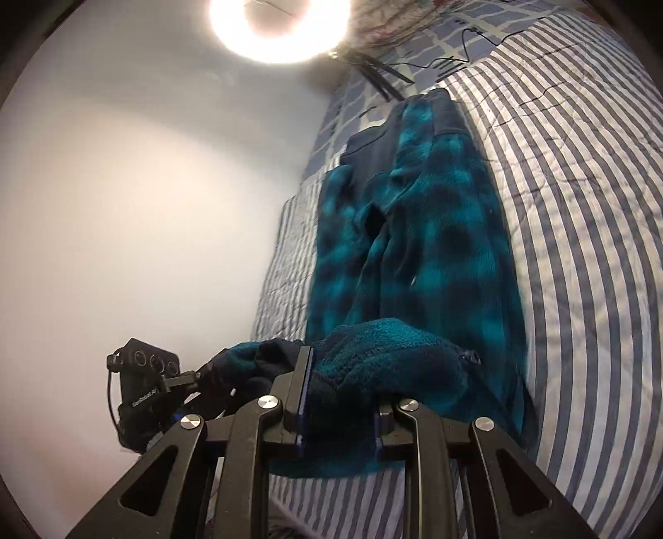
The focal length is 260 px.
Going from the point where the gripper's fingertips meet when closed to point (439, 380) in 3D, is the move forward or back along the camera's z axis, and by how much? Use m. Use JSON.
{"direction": "back", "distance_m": 0.031}

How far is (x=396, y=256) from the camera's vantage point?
10.04 inches

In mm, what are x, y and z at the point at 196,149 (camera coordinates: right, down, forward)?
(-390, -386, 579)

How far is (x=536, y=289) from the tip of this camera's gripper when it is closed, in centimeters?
16.2

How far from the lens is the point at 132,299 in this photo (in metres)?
0.466

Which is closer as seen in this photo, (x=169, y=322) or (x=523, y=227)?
(x=523, y=227)

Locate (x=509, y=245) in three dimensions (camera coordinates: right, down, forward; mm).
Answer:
(155, -35, 186)

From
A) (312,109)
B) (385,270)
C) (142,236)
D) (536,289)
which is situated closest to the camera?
(536,289)

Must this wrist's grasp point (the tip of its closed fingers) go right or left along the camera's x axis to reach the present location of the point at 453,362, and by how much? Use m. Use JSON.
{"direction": "right", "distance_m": 0.052}

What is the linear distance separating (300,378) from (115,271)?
62.4 centimetres

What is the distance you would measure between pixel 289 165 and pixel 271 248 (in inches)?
11.82

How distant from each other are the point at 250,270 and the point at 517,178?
0.621 m

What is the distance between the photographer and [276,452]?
0.216 ft

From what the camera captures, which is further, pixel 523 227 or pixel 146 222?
pixel 146 222

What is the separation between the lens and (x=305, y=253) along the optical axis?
518 mm

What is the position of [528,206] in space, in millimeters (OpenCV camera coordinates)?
(177, -71, 174)

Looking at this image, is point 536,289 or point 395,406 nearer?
point 395,406

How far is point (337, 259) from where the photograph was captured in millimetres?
352

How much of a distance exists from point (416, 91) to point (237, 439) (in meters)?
0.630

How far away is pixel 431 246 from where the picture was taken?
22.6cm

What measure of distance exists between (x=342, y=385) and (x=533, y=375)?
148 millimetres

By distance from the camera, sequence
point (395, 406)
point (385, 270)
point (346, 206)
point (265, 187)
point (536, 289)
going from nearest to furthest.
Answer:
point (395, 406) → point (536, 289) → point (385, 270) → point (346, 206) → point (265, 187)

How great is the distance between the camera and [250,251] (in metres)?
0.663

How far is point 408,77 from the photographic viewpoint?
0.476 metres

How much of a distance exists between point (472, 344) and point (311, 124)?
3.228ft

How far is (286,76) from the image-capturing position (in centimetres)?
84.1

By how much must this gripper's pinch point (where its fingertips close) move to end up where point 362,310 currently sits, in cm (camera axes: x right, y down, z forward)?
(3.0, -0.9, 14.7)
